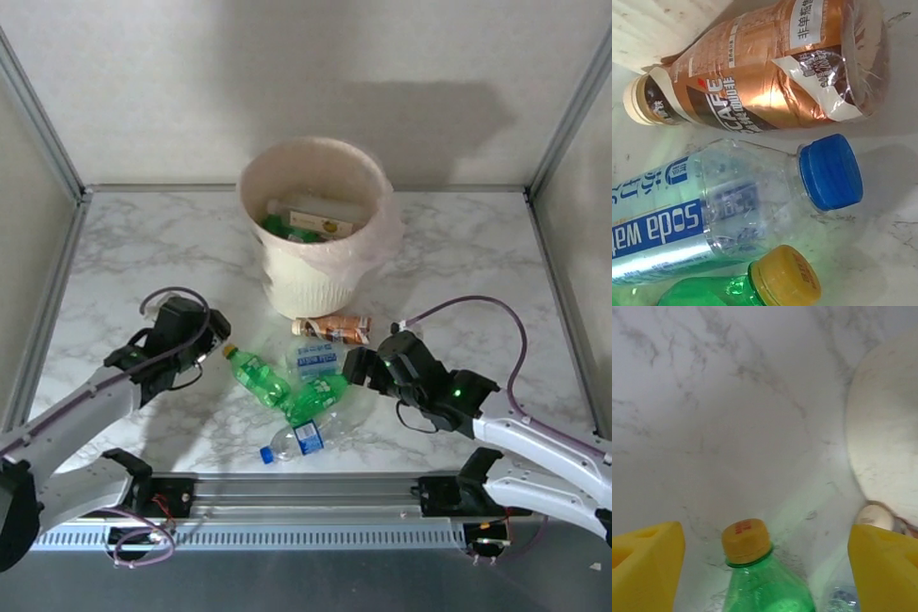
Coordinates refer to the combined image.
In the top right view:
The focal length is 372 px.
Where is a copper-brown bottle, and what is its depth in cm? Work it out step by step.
Pixel: (772, 58)
Edges: (745, 13), (766, 129)
Span in pixels = sqrt((766 - 745)**2 + (129 - 13)**2) = 118 px
Physical span ~ 5.2 cm
Depth = focal length * physical span / span in pixels = 372 * 5.2 / 118 = 16.4 cm
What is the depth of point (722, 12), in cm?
19.9
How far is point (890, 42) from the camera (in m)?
0.192
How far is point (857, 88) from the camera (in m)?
0.150
